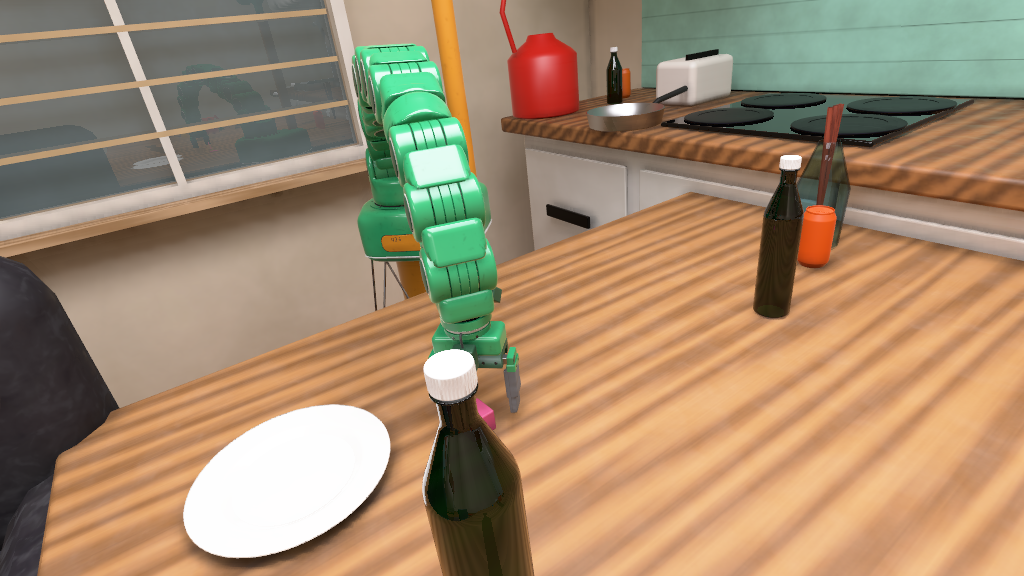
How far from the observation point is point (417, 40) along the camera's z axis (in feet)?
7.43

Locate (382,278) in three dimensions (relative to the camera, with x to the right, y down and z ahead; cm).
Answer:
(-62.7, -4.6, 252.5)

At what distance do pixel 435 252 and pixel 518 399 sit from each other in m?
0.26

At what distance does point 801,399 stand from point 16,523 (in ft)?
3.72

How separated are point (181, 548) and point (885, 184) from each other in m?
1.39

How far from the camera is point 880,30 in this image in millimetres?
1679

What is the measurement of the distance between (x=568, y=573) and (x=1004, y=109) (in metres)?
1.72

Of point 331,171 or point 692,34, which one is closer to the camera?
point 331,171

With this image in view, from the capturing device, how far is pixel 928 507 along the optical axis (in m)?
0.56

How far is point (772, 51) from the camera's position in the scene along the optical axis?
1.98 meters

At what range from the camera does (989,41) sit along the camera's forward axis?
1.48 meters

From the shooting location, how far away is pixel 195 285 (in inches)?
81.39

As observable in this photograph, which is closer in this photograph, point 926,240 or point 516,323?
point 516,323

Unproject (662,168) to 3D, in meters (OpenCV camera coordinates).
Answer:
(0.485, -0.385, 1.679)

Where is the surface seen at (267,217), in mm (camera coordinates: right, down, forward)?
(-1004, -289, 2141)

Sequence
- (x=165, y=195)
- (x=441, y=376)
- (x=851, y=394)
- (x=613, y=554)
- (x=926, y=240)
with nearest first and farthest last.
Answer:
(x=441, y=376)
(x=613, y=554)
(x=851, y=394)
(x=926, y=240)
(x=165, y=195)

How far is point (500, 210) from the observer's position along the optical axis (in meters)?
2.80

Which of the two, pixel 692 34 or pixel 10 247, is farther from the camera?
pixel 692 34

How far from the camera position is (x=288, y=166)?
2028mm

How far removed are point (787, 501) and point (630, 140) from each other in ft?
4.21

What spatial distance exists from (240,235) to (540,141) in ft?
4.19

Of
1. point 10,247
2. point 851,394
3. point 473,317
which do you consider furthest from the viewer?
point 10,247

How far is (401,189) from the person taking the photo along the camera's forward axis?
130.8 cm
